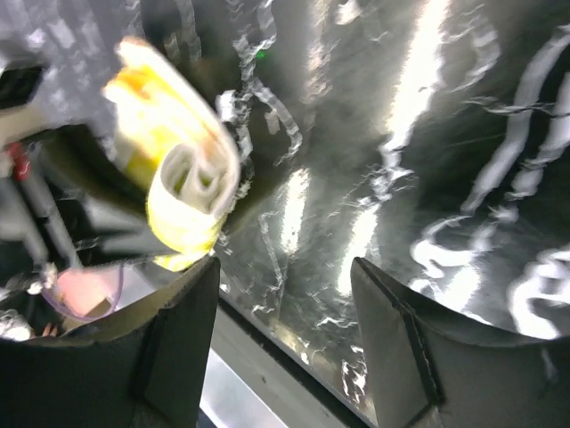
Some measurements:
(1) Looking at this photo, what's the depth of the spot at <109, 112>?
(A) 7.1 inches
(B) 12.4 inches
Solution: (B) 12.4 inches
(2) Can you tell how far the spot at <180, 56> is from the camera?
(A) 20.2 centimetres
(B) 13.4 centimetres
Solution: (A) 20.2 centimetres
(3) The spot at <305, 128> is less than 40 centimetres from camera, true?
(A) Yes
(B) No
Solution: (A) Yes
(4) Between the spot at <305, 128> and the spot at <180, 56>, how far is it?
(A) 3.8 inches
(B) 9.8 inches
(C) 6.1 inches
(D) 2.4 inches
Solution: (A) 3.8 inches
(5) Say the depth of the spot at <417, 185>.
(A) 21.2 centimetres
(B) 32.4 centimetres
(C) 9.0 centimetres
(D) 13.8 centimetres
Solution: (D) 13.8 centimetres
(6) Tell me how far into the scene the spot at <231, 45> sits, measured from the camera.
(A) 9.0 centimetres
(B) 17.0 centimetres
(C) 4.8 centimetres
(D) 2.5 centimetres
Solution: (B) 17.0 centimetres
